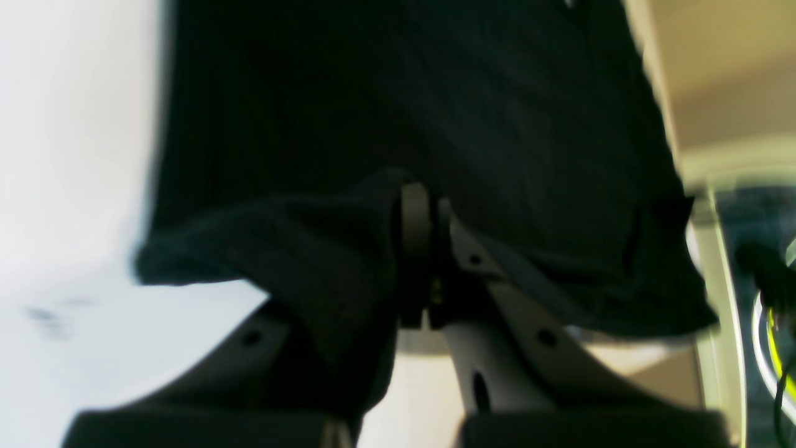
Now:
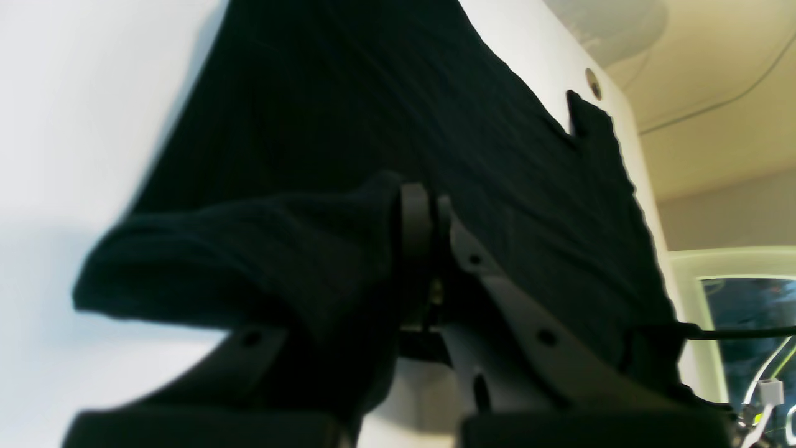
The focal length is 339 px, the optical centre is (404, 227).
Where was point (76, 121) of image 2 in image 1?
out of view
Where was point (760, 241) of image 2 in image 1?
[777, 143]
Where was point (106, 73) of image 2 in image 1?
out of view
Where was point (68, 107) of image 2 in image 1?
out of view
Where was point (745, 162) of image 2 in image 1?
[767, 54]
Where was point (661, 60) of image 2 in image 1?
out of view
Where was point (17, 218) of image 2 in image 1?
out of view
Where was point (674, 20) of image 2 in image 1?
out of view
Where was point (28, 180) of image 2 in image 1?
out of view
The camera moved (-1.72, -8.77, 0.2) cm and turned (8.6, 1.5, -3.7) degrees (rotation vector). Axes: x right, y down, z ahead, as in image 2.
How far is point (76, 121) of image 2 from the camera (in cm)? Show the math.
In image 1: out of view, so can't triangulate
Depth by eye ≈ 14.5 cm
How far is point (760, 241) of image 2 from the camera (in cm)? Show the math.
In image 1: (777, 143)
Lens distortion: too large to triangulate
Depth by eye ≈ 126.1 cm
